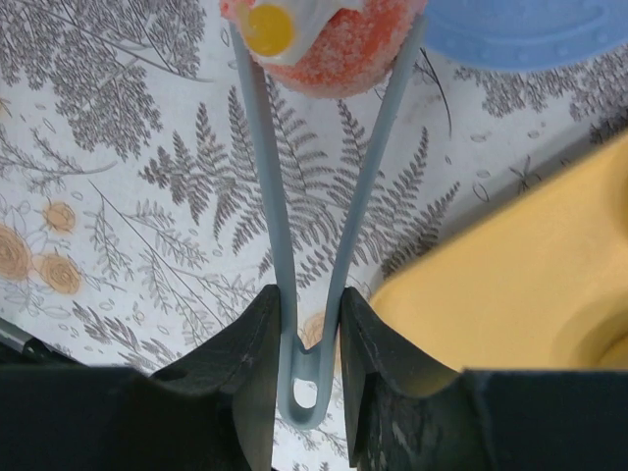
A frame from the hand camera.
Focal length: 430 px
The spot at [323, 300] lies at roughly 22.4 centimetres from the camera.
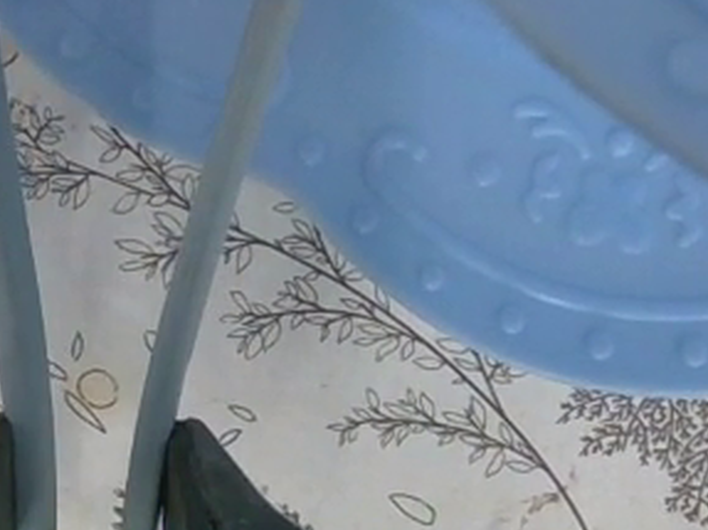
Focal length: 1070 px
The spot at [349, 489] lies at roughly 19.0 centimetres from the camera.
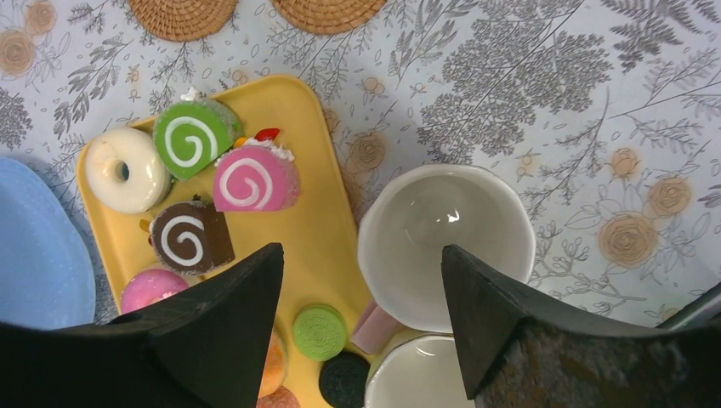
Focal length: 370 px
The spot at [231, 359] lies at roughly 9.2 centimetres from the camera.
